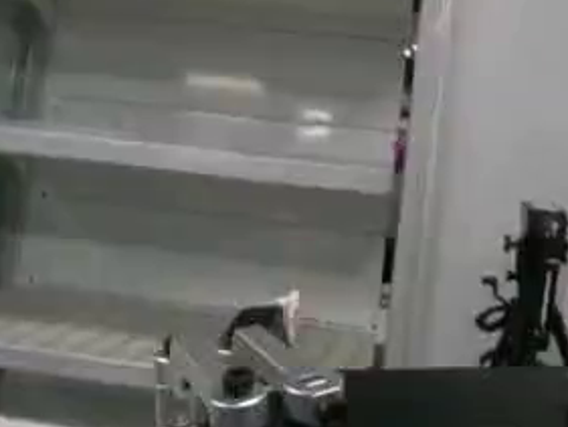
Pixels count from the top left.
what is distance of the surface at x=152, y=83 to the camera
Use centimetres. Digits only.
159.9
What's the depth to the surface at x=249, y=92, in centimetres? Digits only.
153.7
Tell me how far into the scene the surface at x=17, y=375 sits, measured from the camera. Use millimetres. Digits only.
1665
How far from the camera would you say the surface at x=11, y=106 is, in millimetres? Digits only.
1625
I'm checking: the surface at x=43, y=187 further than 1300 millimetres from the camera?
yes
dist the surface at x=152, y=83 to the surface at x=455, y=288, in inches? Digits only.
33.2
